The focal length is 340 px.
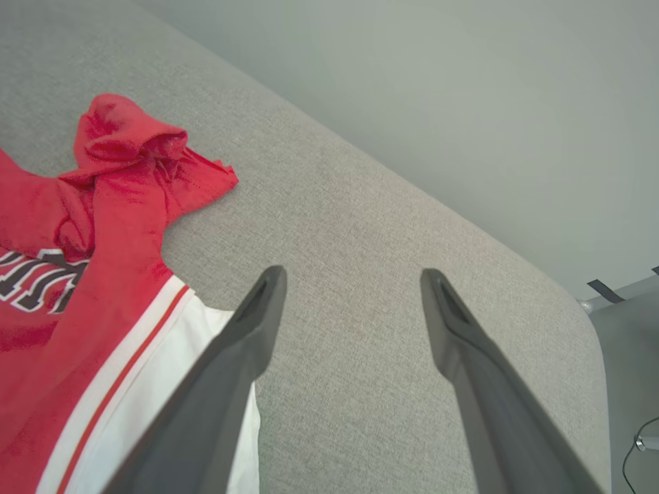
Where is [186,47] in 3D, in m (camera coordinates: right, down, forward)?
(-0.147, -0.206, 0.347)

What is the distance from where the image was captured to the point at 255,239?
0.261 meters

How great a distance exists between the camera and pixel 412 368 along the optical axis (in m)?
0.259

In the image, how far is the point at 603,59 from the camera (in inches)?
12.80

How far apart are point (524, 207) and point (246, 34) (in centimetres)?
46.5

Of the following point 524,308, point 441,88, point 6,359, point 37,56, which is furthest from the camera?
point 441,88

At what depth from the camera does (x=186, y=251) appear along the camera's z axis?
23.8 cm

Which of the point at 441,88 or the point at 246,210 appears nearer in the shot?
the point at 246,210

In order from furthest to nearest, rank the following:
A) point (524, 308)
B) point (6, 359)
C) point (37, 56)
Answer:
1. point (524, 308)
2. point (37, 56)
3. point (6, 359)

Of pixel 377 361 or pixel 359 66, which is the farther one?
pixel 359 66

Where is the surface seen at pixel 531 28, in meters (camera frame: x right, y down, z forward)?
(0.208, -0.225, 0.332)

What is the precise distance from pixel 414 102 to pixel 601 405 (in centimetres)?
40.2

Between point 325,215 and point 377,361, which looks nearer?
point 377,361

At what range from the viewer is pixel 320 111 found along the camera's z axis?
1.643ft

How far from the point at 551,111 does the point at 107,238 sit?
1.493ft

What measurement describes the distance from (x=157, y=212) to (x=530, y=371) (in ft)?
1.112

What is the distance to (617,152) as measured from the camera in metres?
0.381

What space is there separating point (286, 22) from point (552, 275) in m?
0.564

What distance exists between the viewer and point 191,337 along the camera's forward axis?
20.7cm

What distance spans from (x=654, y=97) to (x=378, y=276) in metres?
0.353

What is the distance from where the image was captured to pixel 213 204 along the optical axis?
263 mm

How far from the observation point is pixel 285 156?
317mm

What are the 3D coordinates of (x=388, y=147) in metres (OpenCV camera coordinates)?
(0.087, -0.148, 0.498)
